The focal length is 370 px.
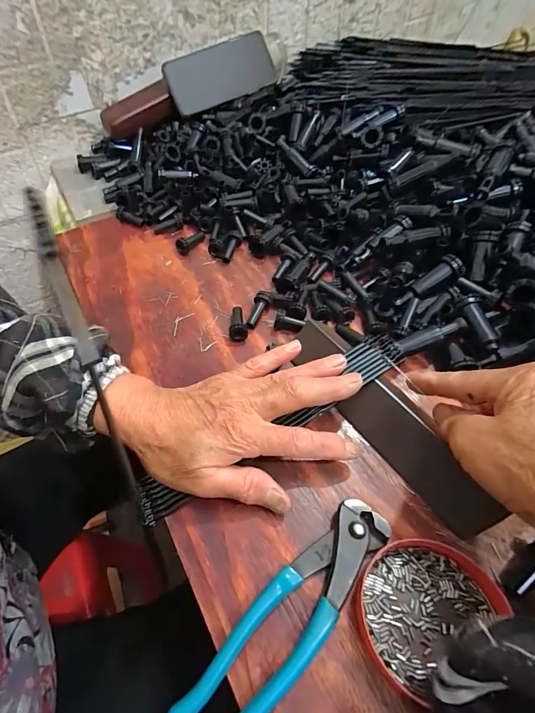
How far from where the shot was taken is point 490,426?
21.1cm

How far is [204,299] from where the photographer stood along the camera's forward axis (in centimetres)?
38.4

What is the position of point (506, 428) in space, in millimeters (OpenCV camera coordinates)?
(116, 37, 205)

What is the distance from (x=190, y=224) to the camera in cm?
46.2

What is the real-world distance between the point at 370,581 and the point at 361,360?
15.2cm

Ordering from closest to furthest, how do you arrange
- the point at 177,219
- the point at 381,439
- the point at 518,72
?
the point at 381,439, the point at 177,219, the point at 518,72

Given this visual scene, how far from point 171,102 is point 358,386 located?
21.52 inches

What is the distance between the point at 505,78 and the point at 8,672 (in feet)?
2.919

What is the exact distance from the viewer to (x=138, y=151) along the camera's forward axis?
1.825 feet

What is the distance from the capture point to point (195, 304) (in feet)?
1.240

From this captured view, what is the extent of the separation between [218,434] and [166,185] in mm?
373

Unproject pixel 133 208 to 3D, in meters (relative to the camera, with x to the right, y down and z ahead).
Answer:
(-0.182, -0.192, 0.466)

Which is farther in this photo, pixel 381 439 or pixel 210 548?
pixel 381 439

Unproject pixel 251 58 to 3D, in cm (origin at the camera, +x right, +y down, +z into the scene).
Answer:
(-3.7, -46.5, 59.7)

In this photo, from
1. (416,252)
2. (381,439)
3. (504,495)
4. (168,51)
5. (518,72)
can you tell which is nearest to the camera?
(504,495)

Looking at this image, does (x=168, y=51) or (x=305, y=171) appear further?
(x=168, y=51)

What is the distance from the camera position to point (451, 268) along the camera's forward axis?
0.376m

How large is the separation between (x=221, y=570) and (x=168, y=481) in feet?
0.220

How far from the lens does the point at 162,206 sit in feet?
1.520

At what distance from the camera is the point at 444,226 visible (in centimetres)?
40.1

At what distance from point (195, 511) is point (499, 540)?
0.657 feet

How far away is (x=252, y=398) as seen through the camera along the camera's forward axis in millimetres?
262

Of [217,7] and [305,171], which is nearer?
[305,171]
